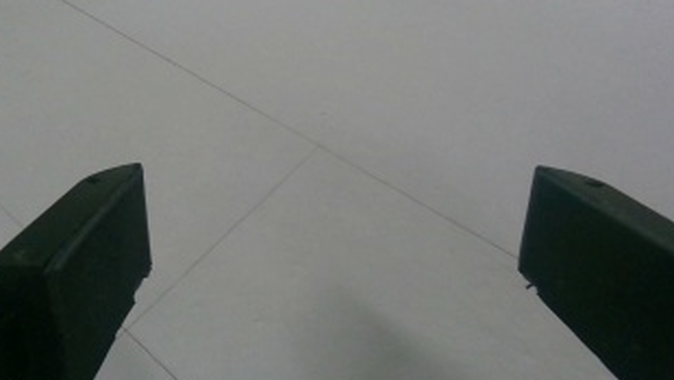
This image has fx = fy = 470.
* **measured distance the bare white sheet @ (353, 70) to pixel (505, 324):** 12cm.
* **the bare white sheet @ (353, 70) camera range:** 21cm.
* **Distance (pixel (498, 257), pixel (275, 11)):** 16cm.
